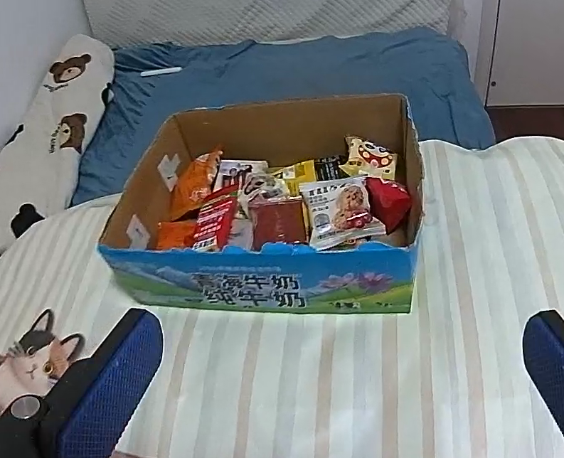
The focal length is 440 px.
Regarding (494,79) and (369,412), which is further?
(494,79)

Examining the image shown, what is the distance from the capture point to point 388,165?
52.7cm

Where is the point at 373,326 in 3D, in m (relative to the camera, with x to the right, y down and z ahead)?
(0.090, 0.100, 0.434)

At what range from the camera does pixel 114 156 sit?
124.4cm

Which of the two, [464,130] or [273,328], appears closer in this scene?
[273,328]

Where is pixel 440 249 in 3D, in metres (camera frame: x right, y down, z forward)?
(0.176, 0.025, 0.471)

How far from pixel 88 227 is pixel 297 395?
37.8cm

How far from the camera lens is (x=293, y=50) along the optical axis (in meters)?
1.434

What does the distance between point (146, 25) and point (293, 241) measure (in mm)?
1457

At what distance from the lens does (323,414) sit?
1.282 ft

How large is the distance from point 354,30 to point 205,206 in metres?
1.228

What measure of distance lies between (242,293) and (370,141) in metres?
0.252

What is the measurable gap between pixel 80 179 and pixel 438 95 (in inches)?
41.44

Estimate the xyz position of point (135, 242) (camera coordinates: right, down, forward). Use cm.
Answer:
(-17.7, 1.8, 51.2)

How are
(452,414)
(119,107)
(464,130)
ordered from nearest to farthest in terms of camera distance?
(452,414) < (464,130) < (119,107)

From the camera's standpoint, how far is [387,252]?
1.186 feet

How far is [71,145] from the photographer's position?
1199 mm

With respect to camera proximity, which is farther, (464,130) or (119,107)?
(119,107)

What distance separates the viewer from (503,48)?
1541 mm

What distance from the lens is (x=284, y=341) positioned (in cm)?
44.6

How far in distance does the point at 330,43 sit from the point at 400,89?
1.331 feet

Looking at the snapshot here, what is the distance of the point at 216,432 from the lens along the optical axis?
39.9 centimetres

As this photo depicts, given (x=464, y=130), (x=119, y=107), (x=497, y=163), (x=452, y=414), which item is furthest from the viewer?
(x=119, y=107)
